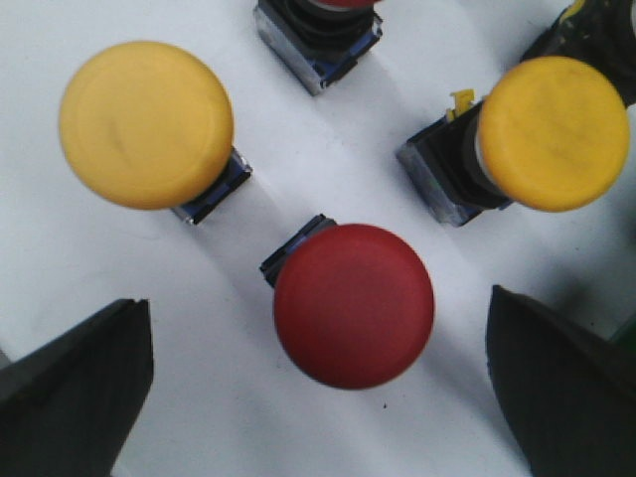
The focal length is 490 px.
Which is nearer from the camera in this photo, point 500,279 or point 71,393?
point 71,393

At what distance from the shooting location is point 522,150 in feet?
0.389

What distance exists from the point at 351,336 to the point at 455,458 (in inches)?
4.41

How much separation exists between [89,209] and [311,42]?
99 mm

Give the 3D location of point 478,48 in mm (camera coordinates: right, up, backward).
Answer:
(64, 67, -197)

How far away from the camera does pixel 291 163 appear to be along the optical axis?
0.613 feet

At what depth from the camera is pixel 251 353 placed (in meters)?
0.183

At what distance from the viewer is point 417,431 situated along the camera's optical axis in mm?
189

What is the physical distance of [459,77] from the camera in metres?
0.196

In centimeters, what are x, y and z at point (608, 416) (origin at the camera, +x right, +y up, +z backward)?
(4.0, -2.8, -6.8)

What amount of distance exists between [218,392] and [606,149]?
14.8cm

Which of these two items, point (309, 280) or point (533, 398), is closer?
point (533, 398)

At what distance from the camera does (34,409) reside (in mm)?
65

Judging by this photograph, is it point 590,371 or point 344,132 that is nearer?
point 590,371

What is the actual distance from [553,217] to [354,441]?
0.388 ft

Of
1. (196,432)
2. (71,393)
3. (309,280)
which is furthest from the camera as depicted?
(196,432)

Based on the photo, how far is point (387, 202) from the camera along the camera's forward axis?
0.626 ft

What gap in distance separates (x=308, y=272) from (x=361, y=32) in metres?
0.086

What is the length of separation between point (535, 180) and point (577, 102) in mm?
22

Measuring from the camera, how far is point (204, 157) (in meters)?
0.110

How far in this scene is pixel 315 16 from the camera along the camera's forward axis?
139mm

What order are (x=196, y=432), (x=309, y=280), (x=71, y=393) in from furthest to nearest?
1. (x=196, y=432)
2. (x=309, y=280)
3. (x=71, y=393)

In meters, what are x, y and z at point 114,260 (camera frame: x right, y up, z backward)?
(-0.074, -0.016, -0.178)
